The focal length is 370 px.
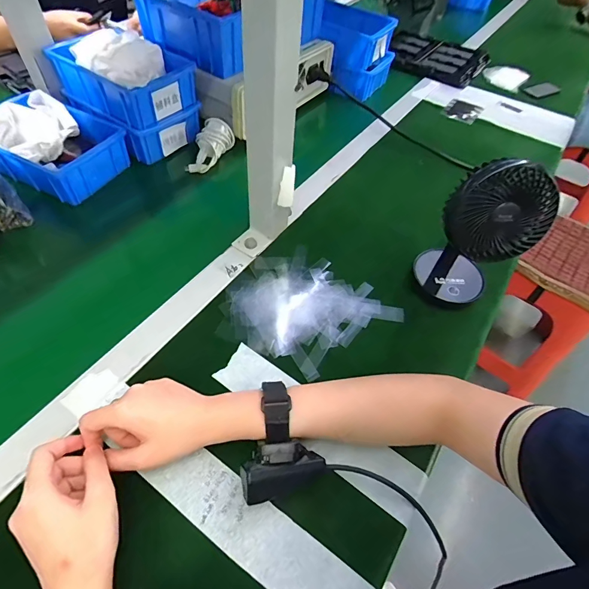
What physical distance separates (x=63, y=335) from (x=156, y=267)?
228 mm

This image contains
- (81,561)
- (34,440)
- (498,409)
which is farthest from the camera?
(34,440)

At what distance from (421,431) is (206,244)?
61.1 cm

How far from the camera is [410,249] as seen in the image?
57.2cm

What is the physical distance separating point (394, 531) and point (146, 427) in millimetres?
240

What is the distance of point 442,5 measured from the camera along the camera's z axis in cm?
171.3

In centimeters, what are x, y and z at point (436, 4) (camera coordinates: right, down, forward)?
(68.3, -139.9, 179.1)

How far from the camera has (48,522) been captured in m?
0.274

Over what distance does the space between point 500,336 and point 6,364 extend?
2096 mm

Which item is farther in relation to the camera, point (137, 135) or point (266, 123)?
point (137, 135)

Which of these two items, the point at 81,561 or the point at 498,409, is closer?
the point at 81,561

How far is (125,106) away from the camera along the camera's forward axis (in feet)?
1.813

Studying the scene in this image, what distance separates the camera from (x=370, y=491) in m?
0.349

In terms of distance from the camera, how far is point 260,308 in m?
0.462

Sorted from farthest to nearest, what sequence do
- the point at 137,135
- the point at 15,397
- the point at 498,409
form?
the point at 15,397 > the point at 137,135 > the point at 498,409

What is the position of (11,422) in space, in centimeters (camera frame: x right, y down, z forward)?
(-53.6, 24.2, 70.5)

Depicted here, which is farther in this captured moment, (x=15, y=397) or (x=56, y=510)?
(x=15, y=397)

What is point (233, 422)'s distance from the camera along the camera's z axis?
33.6 cm

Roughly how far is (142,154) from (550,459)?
0.656m

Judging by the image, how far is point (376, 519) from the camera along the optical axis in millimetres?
337

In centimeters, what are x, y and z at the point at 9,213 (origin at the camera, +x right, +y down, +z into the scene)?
(-39.1, -11.1, 51.0)

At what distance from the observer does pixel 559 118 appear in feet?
4.350

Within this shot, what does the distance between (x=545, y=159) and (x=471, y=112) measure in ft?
0.943
